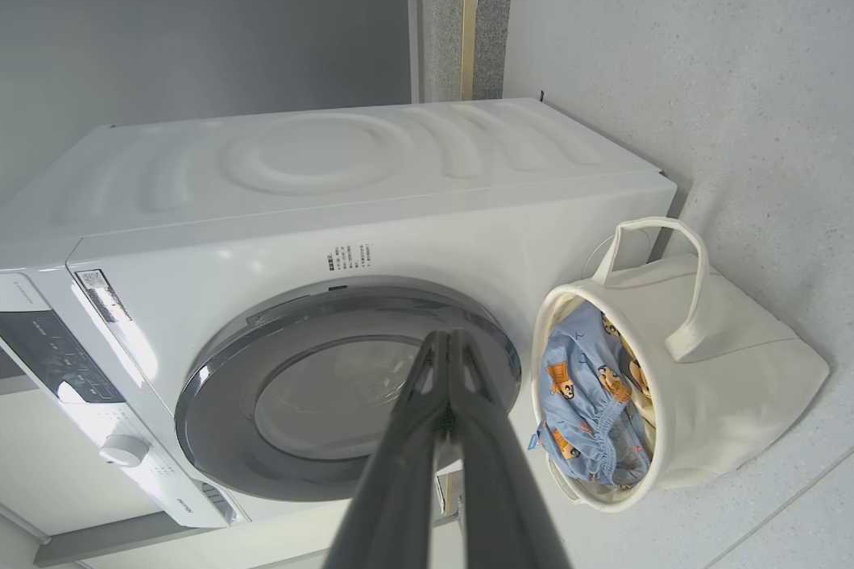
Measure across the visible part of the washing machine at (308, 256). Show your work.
Actual size ~ 65.1 cm
Edge pixels: (297, 113), (328, 502)
Apparent size = sqrt((328 - 297)**2 + (502 - 113)**2) = 390 px
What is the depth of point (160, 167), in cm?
49.7
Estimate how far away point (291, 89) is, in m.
1.115
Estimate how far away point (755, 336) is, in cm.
39.8
